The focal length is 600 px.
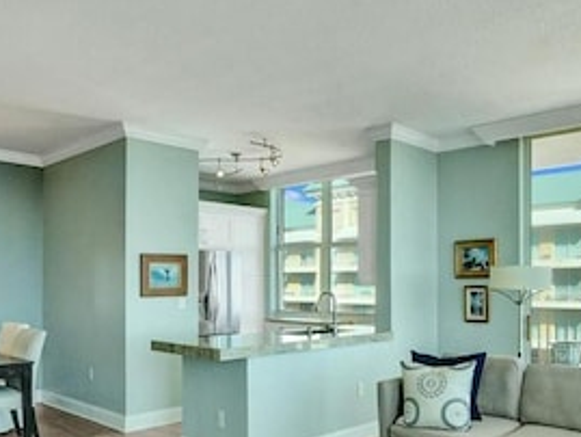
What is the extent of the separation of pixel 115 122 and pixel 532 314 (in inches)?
162

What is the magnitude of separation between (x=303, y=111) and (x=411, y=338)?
2.28 metres

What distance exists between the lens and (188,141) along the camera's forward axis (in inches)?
238

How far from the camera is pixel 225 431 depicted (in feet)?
13.9

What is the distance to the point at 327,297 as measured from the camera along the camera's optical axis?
5399mm

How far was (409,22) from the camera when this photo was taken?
3283 millimetres

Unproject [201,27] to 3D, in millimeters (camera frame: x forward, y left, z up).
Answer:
(3454, 459, 1023)

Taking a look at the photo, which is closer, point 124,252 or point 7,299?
point 124,252

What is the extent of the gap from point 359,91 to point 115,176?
252cm

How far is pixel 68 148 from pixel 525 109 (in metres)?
4.48

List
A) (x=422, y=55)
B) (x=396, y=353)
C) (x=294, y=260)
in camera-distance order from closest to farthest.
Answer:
(x=422, y=55), (x=396, y=353), (x=294, y=260)

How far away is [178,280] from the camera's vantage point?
5.93 metres

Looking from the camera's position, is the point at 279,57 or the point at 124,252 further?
the point at 124,252

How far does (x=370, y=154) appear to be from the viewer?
22.0ft

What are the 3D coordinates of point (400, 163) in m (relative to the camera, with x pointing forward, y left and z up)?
(5.51, -1.04, 0.49)

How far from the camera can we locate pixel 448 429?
3397 mm

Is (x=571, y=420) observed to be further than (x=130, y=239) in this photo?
No

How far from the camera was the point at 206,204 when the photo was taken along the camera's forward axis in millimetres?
7755

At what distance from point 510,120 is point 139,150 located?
3.34m

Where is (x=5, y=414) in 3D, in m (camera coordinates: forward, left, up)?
(5.27, 2.42, -1.71)

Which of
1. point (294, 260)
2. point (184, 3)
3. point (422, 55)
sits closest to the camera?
point (184, 3)

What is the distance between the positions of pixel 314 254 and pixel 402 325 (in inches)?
119

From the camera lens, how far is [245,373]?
13.5 ft
